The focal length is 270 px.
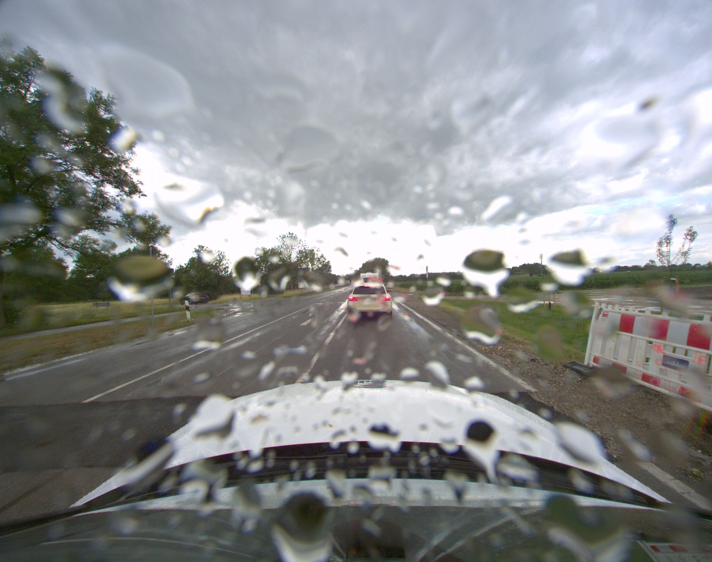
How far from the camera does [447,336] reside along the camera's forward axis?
7.09 meters

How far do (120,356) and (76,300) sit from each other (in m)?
66.2

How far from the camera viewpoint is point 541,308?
1546 cm

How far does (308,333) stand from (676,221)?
12536mm

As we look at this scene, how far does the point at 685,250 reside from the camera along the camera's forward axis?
8.54m

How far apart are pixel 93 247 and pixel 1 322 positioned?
25.6ft

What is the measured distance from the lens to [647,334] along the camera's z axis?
11.5ft

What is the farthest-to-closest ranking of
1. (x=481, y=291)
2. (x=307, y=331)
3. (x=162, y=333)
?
(x=481, y=291)
(x=162, y=333)
(x=307, y=331)

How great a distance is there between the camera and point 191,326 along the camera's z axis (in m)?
11.4

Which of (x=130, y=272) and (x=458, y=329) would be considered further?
(x=130, y=272)

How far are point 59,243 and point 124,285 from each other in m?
45.4

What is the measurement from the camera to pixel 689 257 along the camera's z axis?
8.67 m

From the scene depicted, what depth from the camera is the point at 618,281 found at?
3620cm

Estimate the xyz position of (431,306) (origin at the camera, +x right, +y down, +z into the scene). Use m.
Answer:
(4.30, 1.66, 16.23)

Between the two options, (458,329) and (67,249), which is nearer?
(458,329)

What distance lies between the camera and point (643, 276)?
3757 centimetres

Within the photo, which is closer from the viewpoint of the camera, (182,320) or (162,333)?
(162,333)

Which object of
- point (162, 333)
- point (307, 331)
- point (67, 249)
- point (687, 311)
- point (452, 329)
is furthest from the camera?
point (67, 249)

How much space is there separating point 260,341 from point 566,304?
18.4 metres

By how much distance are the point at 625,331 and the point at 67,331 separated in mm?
18526

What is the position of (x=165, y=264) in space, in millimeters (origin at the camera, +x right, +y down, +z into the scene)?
(-41660, -3114, 56726)

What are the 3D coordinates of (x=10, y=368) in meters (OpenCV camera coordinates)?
(-7.35, 1.85, 5.59)

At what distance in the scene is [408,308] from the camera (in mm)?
14508
